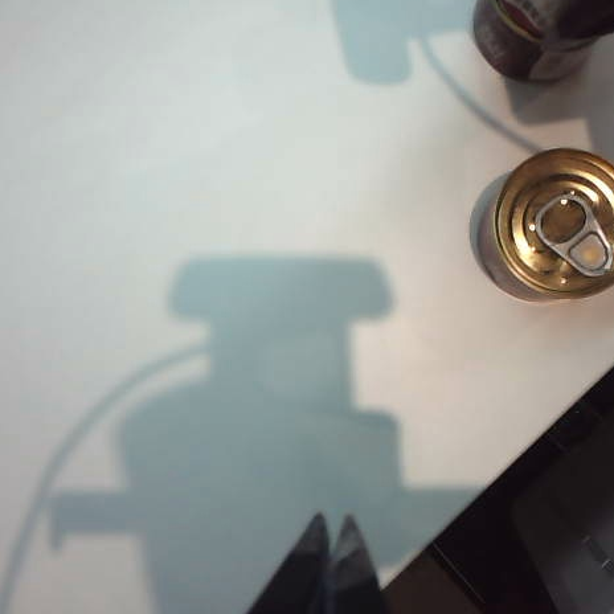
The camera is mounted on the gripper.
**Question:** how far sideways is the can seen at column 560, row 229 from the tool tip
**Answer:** 0.069 metres to the right, approximately.

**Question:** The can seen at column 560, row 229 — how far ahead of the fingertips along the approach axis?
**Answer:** It's 0.139 metres.

